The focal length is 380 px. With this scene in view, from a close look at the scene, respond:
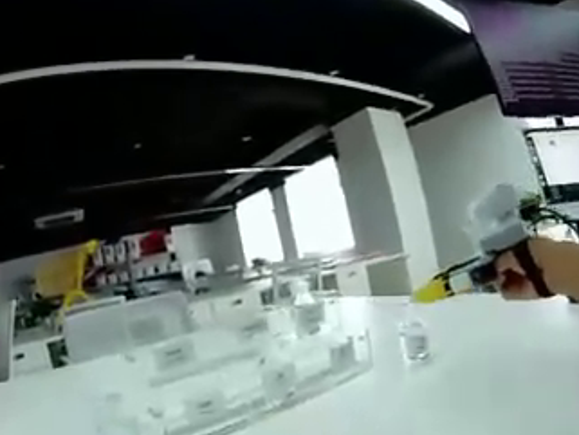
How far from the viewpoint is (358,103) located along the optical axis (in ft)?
15.760

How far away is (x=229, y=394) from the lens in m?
0.416

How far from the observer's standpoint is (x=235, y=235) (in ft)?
19.857

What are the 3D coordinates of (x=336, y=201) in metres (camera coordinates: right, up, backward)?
(0.685, 0.248, -5.564)

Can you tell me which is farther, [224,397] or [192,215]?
[192,215]

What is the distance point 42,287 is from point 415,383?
2680mm

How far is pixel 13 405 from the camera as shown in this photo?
0.573 m

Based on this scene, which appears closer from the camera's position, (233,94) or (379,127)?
(233,94)

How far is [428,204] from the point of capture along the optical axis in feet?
18.362

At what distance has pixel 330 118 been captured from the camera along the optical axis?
5.090 metres

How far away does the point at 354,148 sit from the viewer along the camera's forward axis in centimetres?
495.3

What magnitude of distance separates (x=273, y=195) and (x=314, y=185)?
2.258 ft

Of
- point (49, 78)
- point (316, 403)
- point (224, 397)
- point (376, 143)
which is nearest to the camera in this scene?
point (224, 397)

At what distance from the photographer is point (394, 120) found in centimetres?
494.5

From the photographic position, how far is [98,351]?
107.3cm

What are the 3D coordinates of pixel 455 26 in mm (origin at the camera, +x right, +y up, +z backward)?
(1517, 1739, -2852)

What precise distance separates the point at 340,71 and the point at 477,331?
12.295 feet

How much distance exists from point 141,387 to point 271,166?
17.884ft

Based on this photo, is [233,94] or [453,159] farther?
[453,159]

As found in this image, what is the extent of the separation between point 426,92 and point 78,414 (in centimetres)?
523.8

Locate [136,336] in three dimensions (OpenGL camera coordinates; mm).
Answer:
(-513, -393, -1165)

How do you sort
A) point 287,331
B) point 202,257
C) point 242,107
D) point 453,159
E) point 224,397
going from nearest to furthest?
point 224,397 < point 287,331 < point 242,107 < point 453,159 < point 202,257

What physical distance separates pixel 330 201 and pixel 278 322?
5.148 m
